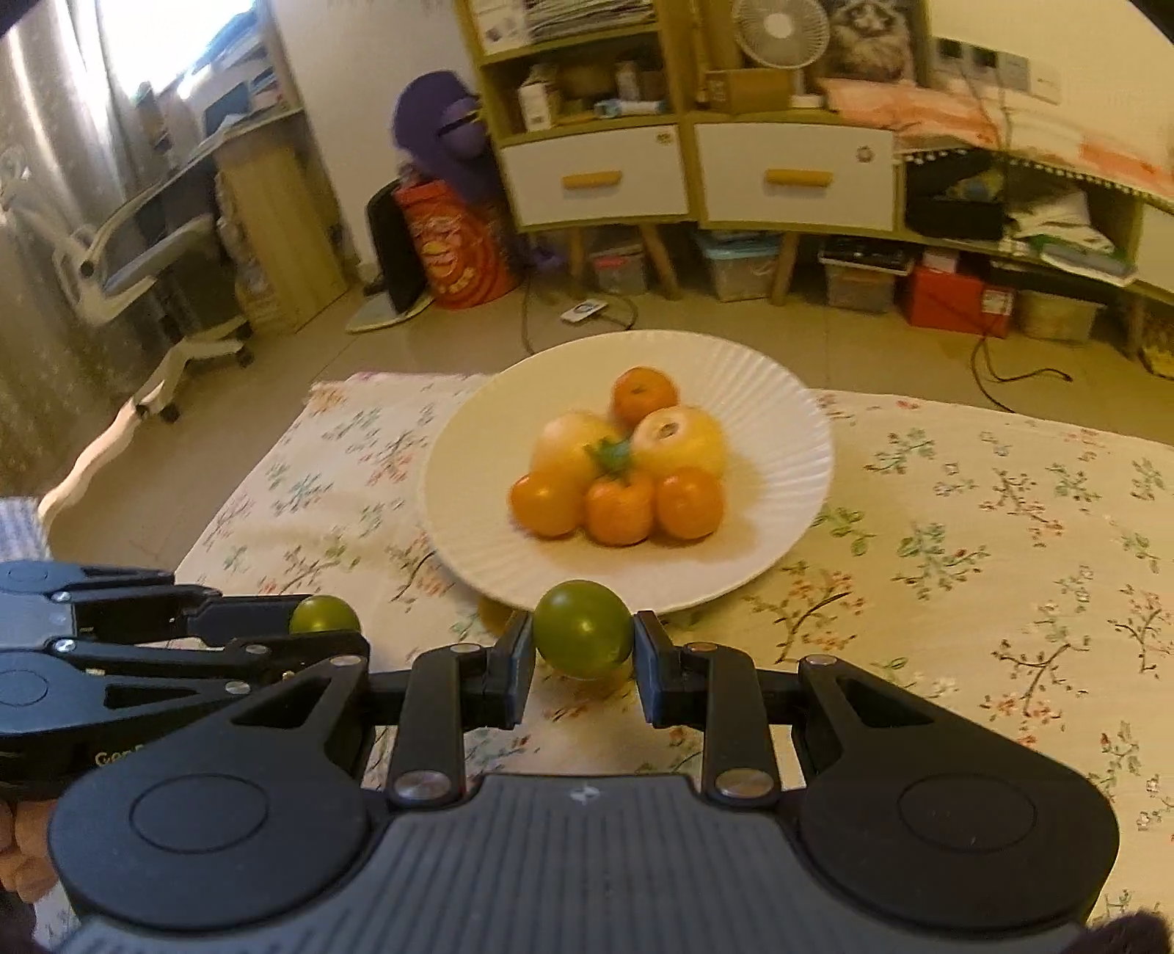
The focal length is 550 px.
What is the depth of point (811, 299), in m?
1.029
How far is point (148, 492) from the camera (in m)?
1.108
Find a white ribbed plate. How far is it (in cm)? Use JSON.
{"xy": [776, 428], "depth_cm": 27.3}
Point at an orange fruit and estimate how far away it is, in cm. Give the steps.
Position in the image: (690, 501)
Edge pixels: (689, 467), (689, 540)
Size in pixels = 540 - 467 = 73 px
Actual size ≈ 3.2 cm
Depth = focal length × actual size / size in pixels = 550 × 3.2 / 73 = 24.1 cm
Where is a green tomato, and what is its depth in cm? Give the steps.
Position in the image: (580, 621)
Edge pixels: (550, 589), (614, 668)
Size in pixels = √((614 - 550)² + (668 - 589)²) = 102 px
Actual size ≈ 2.6 cm
Depth = focal length × actual size / size in pixels = 550 × 2.6 / 102 = 14.0 cm
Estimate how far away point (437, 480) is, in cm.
28.3
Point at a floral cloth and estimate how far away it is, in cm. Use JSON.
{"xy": [988, 561], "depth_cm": 21.4}
